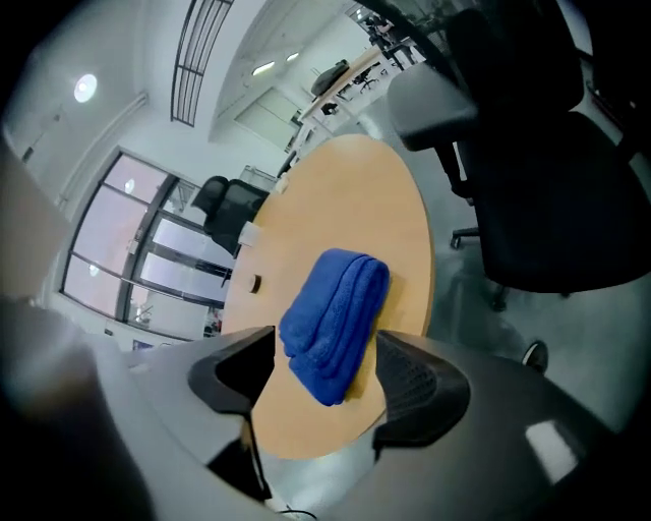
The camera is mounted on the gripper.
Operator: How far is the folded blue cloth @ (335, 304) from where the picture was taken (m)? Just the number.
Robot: 0.14
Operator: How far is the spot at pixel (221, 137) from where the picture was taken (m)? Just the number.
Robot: 3.07
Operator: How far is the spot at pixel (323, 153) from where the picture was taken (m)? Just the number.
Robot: 0.43
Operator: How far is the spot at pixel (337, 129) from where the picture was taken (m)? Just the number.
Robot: 2.65
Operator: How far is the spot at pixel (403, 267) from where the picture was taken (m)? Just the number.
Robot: 0.15
